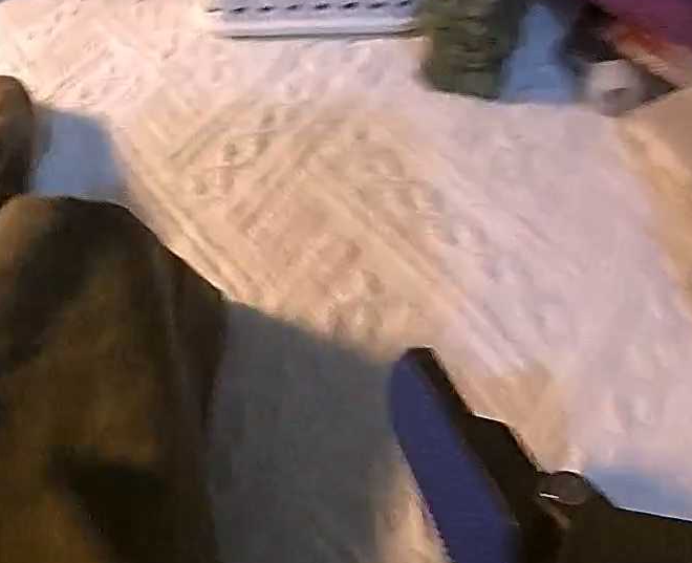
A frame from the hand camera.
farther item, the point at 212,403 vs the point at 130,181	The point at 130,181.
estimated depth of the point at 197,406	0.14 m.
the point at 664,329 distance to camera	0.16 m.
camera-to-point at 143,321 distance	0.13 m.
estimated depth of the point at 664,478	0.14 m.
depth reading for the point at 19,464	0.11 m.
